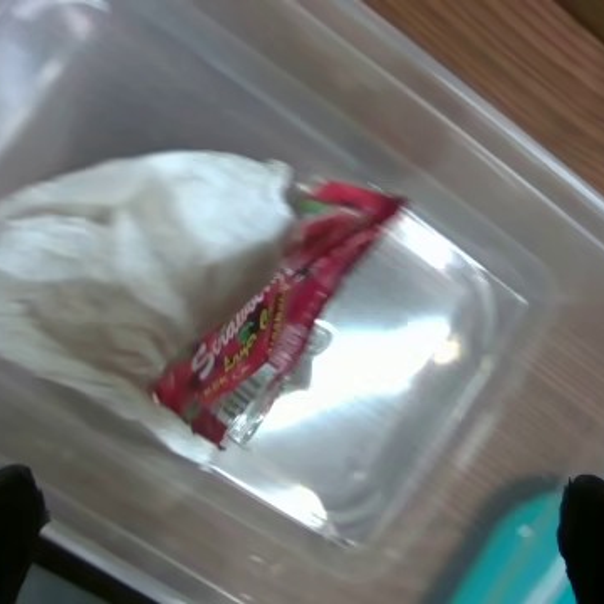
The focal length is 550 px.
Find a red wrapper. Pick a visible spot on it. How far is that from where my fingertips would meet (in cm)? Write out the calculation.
Where the fingertips would meet: at (296, 496), depth ≈ 9.5 cm
Red wrapper: at (220, 386), depth ≈ 22.8 cm
Forward = object depth - fingertip depth = 22.8 - 9.5 = 13.3 cm
Right of the fingertips ≈ -3.3 cm
Down from the fingertips ≈ 0.1 cm
Straight-line distance = √(forward² + right² + down²) = √(13.3² + (-3.3)² + 0.1²) = 13.7 cm
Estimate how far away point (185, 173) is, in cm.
24.1
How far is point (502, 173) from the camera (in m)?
0.189
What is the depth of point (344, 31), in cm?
17.4
